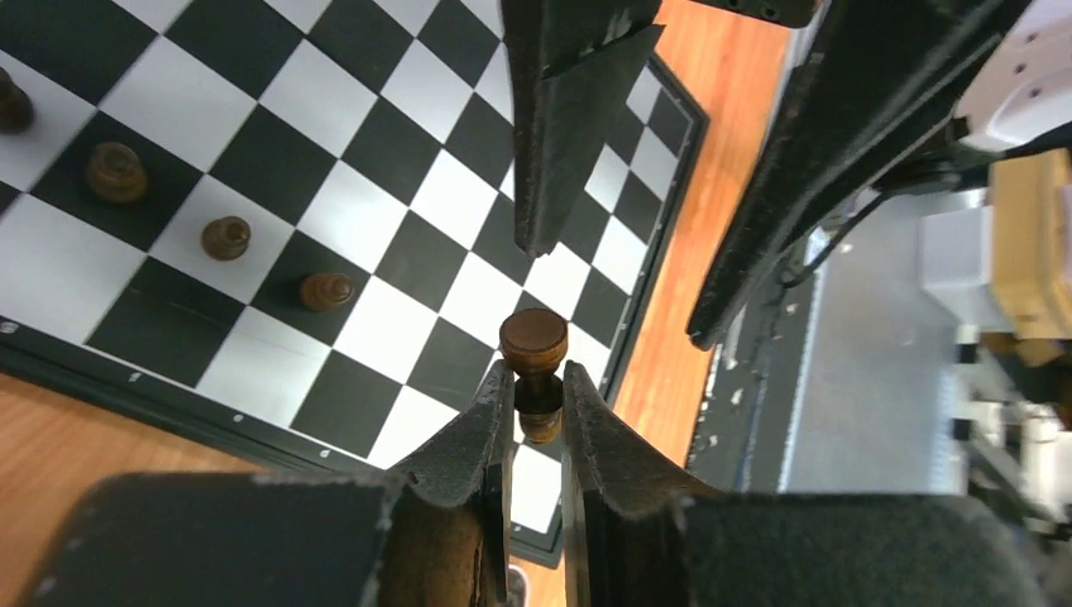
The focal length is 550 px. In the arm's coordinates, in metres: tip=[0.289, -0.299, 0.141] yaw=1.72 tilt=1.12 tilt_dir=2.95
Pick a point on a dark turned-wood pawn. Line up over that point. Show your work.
Dark turned-wood pawn: pixel (534, 331)
Spot straight below the gripper: (397, 373)
Gap right in the image ≈ -0.013 m (measured in the arm's xy plane; from this camera angle, the point appears right of the landing spot)
Gap up in the image ≈ 0.010 m
Image right, in the arm's axes = (cos(yaw), sin(yaw)) = (cos(1.72), sin(1.72)) = (-0.149, 0.989)
Image up, in the arm's axes = (-sin(yaw), cos(yaw)) = (-0.989, -0.149)
Move = gap right · image right + gap up · image up = -0.013 · (-0.149, 0.989) + 0.010 · (-0.989, -0.149) = (-0.008, -0.014) m
New position = tip + move = (0.289, -0.299) + (-0.008, -0.014) = (0.281, -0.313) m
Length of the move = √((-0.008)² + (-0.014)²) = 0.016 m
Already lined up (within 0.02 m)? 0.016 < 0.02, so yes
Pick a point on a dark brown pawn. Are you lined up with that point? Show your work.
Dark brown pawn: pixel (116, 177)
Spot straight below the gripper: (397, 373)
Gap right in the image ≈ -0.102 m
Gap up in the image ≈ 0.058 m
Image right, in the arm's axes = (cos(yaw), sin(yaw)) = (cos(1.72), sin(1.72)) = (-0.149, 0.989)
Image up, in the arm's axes = (-sin(yaw), cos(yaw)) = (-0.989, -0.149)
Move = gap right · image right + gap up · image up = -0.102 · (-0.149, 0.989) + 0.058 · (-0.989, -0.149) = (-0.042, -0.110) m
New position = tip + move = (0.289, -0.299) + (-0.042, -0.110) = (0.247, -0.409) m
Length of the move = √((-0.042)² + (-0.110)²) = 0.118 m
Lined up (within 0.02 m)? 0.118 ≥ 0.02, so no
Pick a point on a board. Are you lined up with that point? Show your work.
Board: pixel (310, 114)
Spot straight below the gripper: (397, 373)
Gap right in the image ≈ -0.044 m
Gap up in the image ≈ 0.105 m
Image right, in the arm's axes = (cos(yaw), sin(yaw)) = (cos(1.72), sin(1.72)) = (-0.149, 0.989)
Image up, in the arm's axes = (-sin(yaw), cos(yaw)) = (-0.989, -0.149)
Move = gap right · image right + gap up · image up = -0.044 · (-0.149, 0.989) + 0.105 · (-0.989, -0.149) = (-0.097, -0.059) m
New position = tip + move = (0.289, -0.299) + (-0.097, -0.059) = (0.192, -0.358) m
Length of the move = √((-0.097)² + (-0.059)²) = 0.114 m
Lined up (within 0.02 m)? 0.114 ≥ 0.02, so no
